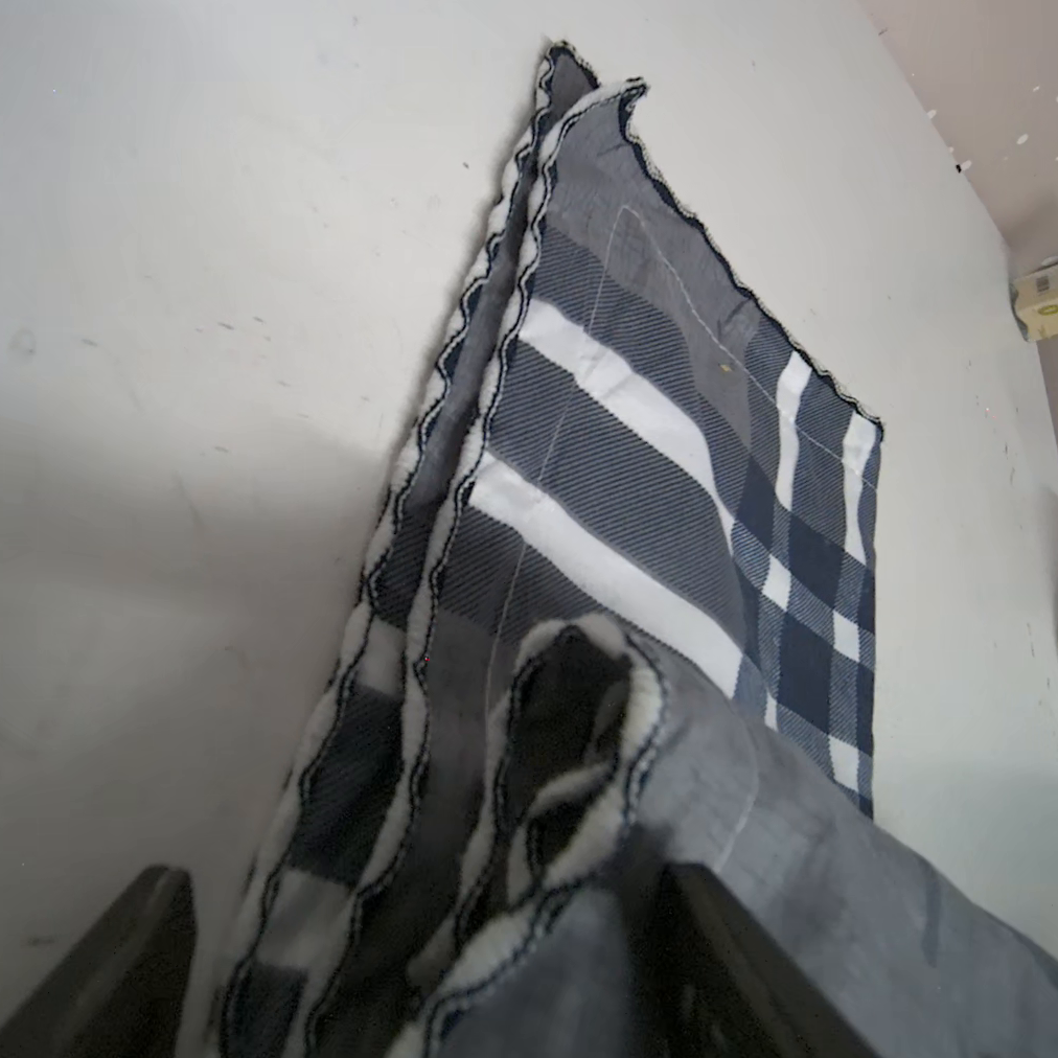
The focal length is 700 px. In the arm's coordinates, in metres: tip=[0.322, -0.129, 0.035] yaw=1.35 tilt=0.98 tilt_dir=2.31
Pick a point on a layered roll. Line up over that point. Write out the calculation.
Layered roll: at (412, 752)
Where the gripper would land: (429, 893)
Offset right in the image ≈ 0.013 m (as if seen from straight overhead; perspective puts the point's pixel left of the landing spot)
Offset up in the image ≈ 0.015 m
Image right, in the arm's axes = (cos(yaw), sin(yaw)) = (cos(1.35), sin(1.35)) = (0.219, 0.976)
Image up, in the arm's axes = (-sin(yaw), cos(yaw)) = (-0.976, 0.219)
Move = offset right · image right + offset up · image up = 0.013 · (0.219, 0.976) + 0.015 · (-0.976, 0.219) = (-0.012, 0.016) m
Goal = tip + move = (0.322, -0.129) + (-0.012, 0.016) = (0.310, -0.113) m
Distance to move = √((-0.012)² + 0.016²) = 0.02000 m
Lined up before moving (within 0.02 m)? 0.02000 ≥ 0.02, so no
